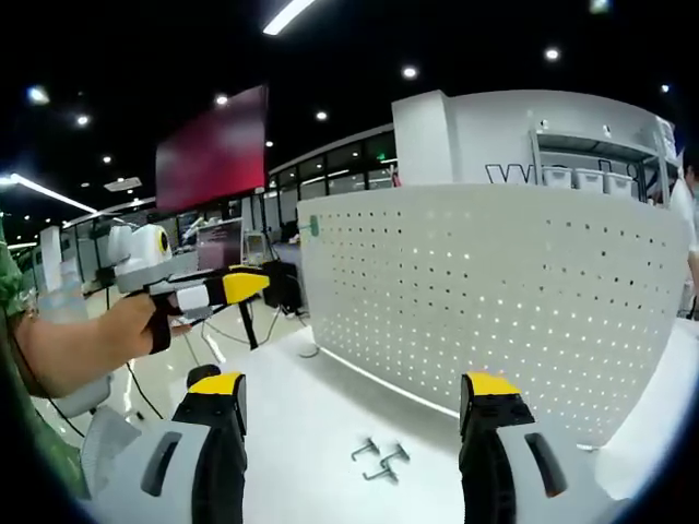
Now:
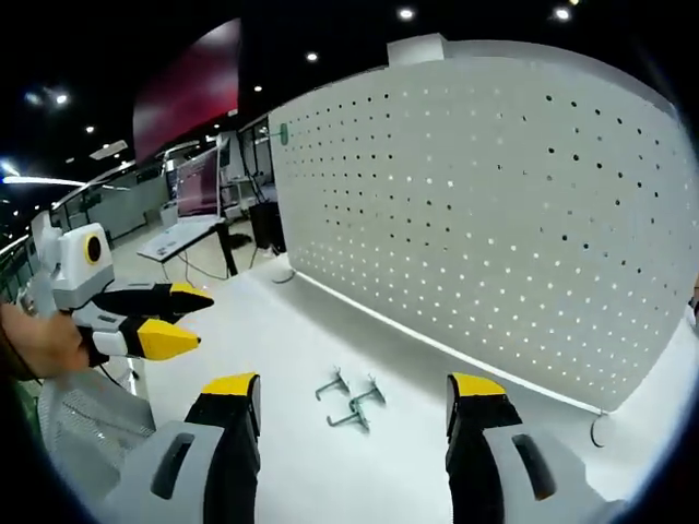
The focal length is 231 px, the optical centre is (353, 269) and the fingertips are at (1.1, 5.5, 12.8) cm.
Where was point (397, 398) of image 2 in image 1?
[419, 455]
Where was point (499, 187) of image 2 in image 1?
[503, 274]
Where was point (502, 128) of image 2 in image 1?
[506, 233]
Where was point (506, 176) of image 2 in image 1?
[508, 265]
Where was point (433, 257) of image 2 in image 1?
[449, 334]
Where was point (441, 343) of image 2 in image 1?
[455, 410]
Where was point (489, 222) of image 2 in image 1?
[496, 306]
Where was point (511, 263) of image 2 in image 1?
[513, 335]
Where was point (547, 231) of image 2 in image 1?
[542, 308]
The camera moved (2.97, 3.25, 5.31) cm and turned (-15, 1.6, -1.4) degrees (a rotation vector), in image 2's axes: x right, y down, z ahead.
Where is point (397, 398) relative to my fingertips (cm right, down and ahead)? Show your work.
Match in image 1: (419, 455)
Lens distortion: too large to triangulate
Depth ≈ 24.6 cm
Right of the camera ≈ 5.3 cm
Down from the camera ≈ 15.7 cm
Offset = (right, down, depth) - fingertips = (5.3, 15.7, 24.6) - (1.1, 5.5, 12.8) = (4.2, 10.2, 11.8) cm
Is that point where the fingertips would close? no
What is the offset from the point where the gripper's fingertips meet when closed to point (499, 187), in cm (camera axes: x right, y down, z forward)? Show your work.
Match in image 1: (503, 274)
Lens distortion: too large to triangulate
Depth ≈ 17.7 cm
Right of the camera ≈ 13.9 cm
Down from the camera ≈ -7.8 cm
Offset = (right, down, depth) - fingertips = (13.9, -7.8, 17.7) - (1.1, 5.5, 12.8) = (12.8, -13.3, 4.9) cm
Is that point where the fingertips would close? no
